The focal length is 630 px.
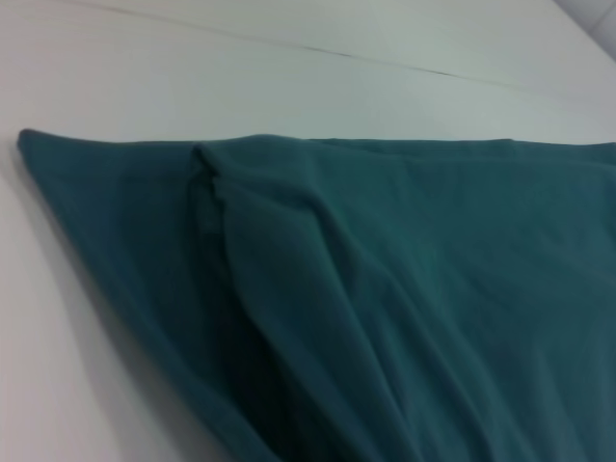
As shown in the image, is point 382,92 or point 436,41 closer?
point 382,92

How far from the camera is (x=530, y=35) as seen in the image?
0.777 meters

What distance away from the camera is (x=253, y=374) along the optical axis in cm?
23.7

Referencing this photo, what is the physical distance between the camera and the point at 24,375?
0.198 meters

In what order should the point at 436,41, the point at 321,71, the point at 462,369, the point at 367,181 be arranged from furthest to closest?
the point at 436,41 > the point at 321,71 > the point at 367,181 > the point at 462,369

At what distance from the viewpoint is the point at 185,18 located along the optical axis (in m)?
0.398

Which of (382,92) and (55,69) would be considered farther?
(382,92)

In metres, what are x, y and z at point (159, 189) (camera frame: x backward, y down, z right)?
(-0.278, -0.018, -0.065)

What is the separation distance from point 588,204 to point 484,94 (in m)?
0.133

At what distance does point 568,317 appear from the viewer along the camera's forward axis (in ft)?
1.231

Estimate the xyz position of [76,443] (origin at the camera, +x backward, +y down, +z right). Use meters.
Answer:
(-0.193, 0.065, -0.071)

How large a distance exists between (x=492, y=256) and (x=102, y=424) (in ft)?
0.839

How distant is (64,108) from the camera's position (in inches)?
11.36

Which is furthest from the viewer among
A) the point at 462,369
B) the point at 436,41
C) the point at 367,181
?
the point at 436,41

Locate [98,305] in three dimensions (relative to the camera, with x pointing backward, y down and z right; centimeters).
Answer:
(-22.7, 2.7, -7.6)

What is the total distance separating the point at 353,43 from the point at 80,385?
37.3cm

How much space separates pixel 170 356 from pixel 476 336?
0.164 metres

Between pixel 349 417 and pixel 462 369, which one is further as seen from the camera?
pixel 462 369

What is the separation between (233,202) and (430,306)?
0.115m

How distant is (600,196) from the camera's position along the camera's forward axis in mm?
509

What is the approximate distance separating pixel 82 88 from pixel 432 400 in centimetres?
21.5

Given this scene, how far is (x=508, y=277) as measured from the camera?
1.221 ft

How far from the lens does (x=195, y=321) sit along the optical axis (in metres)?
0.240
